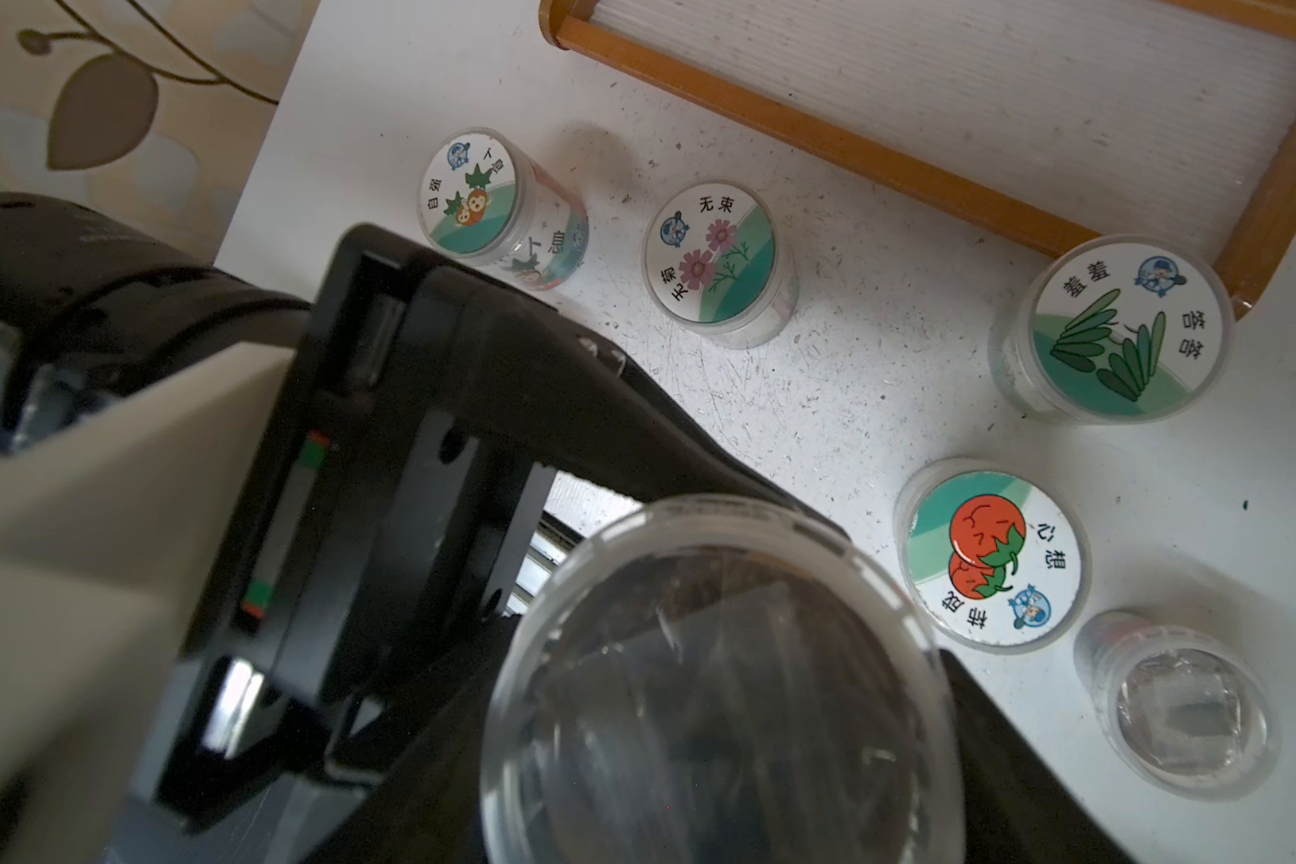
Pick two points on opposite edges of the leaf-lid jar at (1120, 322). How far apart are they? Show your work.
True size ≈ 8.2 cm
Edge pixels: (1100, 423), (1137, 238)
Apparent size = √((1137 - 1100)² + (423 - 238)²) = 189 px
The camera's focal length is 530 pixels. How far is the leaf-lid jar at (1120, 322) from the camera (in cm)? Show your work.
Depth = focal length × true size / apparent size = 530 × 8.2 / 189 = 23.0 cm
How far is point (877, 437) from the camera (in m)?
0.355
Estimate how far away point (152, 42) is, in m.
0.483
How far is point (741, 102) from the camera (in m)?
0.383
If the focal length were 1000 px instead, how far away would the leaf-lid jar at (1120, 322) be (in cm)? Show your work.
Depth = focal length × true size / apparent size = 1000 × 8.2 / 189 = 43.4 cm
